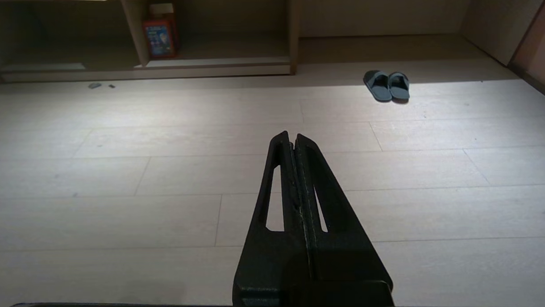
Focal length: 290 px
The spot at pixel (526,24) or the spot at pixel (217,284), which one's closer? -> Going with the spot at pixel (217,284).
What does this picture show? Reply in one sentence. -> A black two-fingered gripper points out over a pale plank floor, with a pair of dark slippers and a wooden shelving unit holding a reddish-orange container in the background.
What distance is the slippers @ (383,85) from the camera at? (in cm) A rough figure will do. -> 145 cm or so.
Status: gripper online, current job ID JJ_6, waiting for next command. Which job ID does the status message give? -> The job ID given is JJ_6.
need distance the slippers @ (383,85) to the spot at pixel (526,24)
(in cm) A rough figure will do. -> ~80 cm
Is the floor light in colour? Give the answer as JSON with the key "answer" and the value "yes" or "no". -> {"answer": "yes"}
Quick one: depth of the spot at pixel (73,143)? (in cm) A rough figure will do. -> Close to 118 cm.
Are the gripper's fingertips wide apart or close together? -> The gripper's fingertips are close together.
